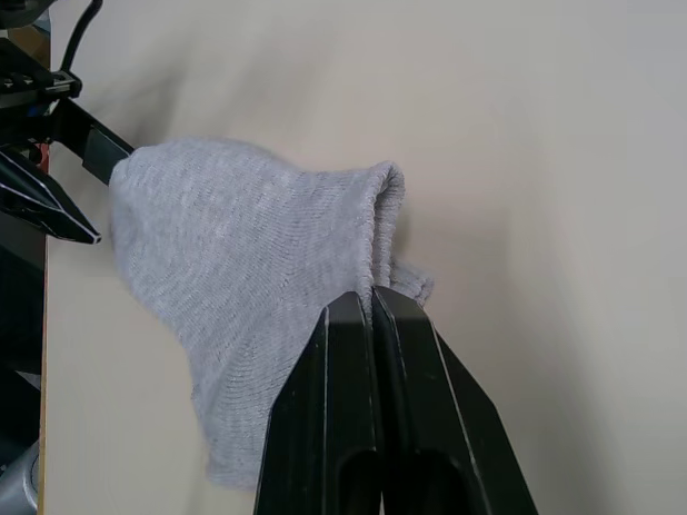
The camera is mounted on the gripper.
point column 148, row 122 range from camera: 28.5 cm
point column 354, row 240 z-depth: 11.2 cm
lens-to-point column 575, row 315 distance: 11.2 cm
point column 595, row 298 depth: 11.2 cm
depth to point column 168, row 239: 18.6 cm
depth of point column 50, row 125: 22.2 cm
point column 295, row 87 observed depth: 22.1 cm
